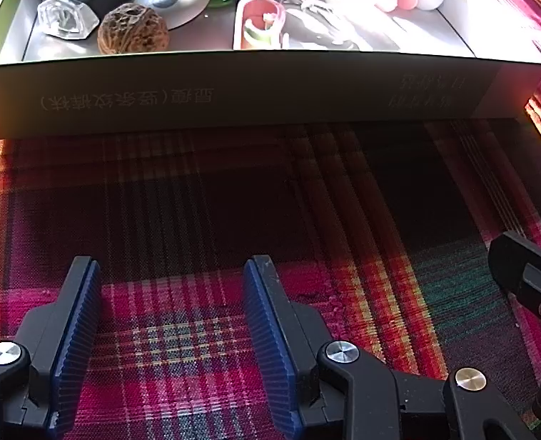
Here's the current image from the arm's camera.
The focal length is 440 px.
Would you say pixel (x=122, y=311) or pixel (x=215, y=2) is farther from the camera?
It's pixel (x=215, y=2).
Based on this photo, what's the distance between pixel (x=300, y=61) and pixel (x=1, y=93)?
roughly 10.1 cm
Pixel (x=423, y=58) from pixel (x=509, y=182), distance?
Around 7.0 cm, point to point.
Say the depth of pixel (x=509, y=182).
Its depth is about 17.4 cm.
